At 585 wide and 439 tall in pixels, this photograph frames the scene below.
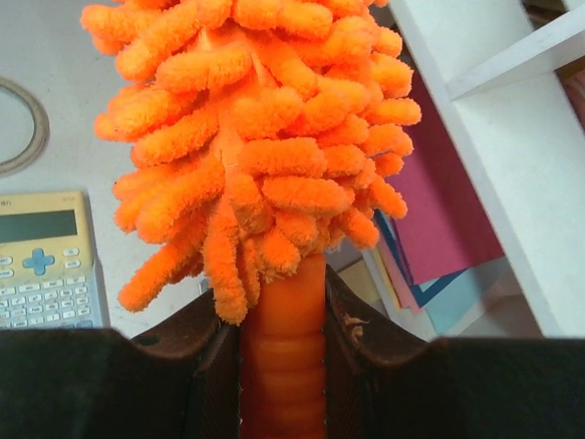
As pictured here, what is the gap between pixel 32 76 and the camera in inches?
14.28

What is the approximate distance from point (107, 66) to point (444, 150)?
35.5 centimetres

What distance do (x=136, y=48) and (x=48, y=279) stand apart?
0.29 metres

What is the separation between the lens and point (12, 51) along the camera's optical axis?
36.0 cm

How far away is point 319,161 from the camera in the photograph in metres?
0.08

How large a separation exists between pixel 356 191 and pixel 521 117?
0.751 ft

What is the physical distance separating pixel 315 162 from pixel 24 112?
0.37 m

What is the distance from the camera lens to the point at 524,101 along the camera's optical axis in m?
0.28

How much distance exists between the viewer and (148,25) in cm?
9.3

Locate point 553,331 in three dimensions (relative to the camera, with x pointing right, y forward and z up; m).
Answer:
(0.155, 0.235, -0.067)

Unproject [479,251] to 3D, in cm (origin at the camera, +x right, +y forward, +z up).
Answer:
(18.7, 39.8, -3.2)

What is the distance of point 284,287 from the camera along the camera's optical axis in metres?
0.10

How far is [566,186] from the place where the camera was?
0.28 meters

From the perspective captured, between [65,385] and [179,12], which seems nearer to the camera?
[65,385]

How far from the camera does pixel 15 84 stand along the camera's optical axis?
0.35 m

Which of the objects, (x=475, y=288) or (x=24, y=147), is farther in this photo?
(x=475, y=288)

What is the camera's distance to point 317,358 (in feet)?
0.33

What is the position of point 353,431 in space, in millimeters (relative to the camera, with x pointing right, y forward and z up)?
(10, 66, -36)

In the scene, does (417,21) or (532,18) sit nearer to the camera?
(417,21)

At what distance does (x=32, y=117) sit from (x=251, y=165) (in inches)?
14.06

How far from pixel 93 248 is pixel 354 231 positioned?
30.5cm

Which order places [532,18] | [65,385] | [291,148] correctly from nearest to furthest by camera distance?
[65,385]
[291,148]
[532,18]

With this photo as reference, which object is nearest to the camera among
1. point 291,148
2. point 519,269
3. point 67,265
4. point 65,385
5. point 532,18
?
point 65,385
